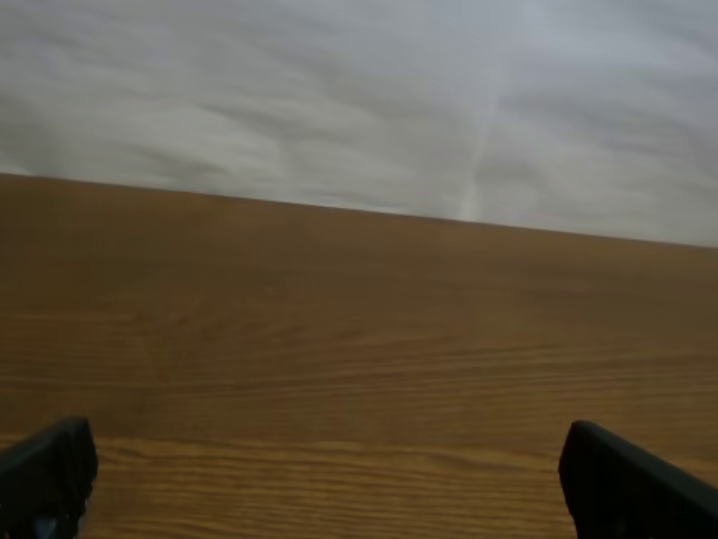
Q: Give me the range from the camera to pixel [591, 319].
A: around 514 millimetres
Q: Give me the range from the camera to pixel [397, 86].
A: around 587 millimetres
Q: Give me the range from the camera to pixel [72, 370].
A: around 323 millimetres
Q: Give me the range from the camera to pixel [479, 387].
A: around 389 millimetres
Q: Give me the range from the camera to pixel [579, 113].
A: around 633 millimetres
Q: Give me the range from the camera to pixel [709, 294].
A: around 617 millimetres
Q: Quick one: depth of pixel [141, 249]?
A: around 478 millimetres
